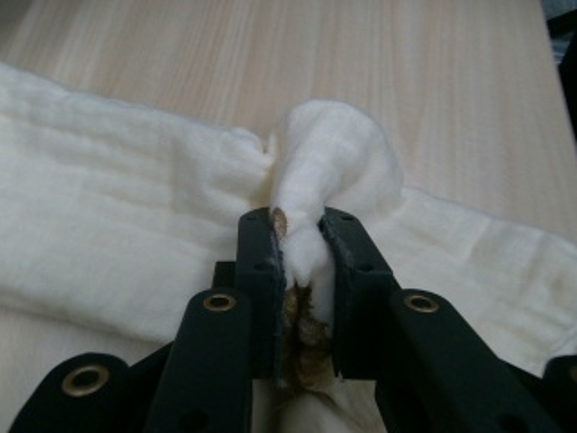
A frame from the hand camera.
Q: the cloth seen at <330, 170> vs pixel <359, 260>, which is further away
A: the cloth seen at <330, 170>
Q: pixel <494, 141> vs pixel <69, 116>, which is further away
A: pixel <494, 141>
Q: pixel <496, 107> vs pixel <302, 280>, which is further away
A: pixel <496, 107>
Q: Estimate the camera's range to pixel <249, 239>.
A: 3 inches
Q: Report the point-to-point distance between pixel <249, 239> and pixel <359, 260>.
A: 1 inch
